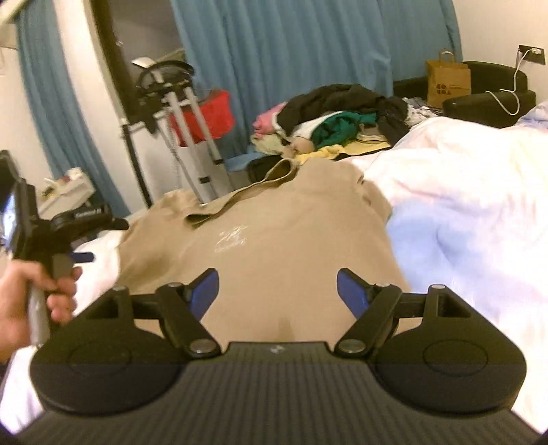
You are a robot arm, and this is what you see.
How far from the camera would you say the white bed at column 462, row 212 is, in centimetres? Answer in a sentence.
In camera coordinates, the white bed at column 462, row 212 has a depth of 31.7 cm.

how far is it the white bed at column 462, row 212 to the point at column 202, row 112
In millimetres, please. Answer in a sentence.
Taking depth into account, the white bed at column 462, row 212 and the point at column 202, row 112 are 1072 mm apart.

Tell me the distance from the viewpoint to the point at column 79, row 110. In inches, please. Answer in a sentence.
Along the camera's viewing axis, the point at column 79, row 110 is 51.6 in out.

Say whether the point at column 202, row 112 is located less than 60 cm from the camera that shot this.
no

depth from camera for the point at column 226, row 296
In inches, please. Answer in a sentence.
The distance from the camera to the point at column 226, row 296 is 12.1 in.

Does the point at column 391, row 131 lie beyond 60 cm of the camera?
yes

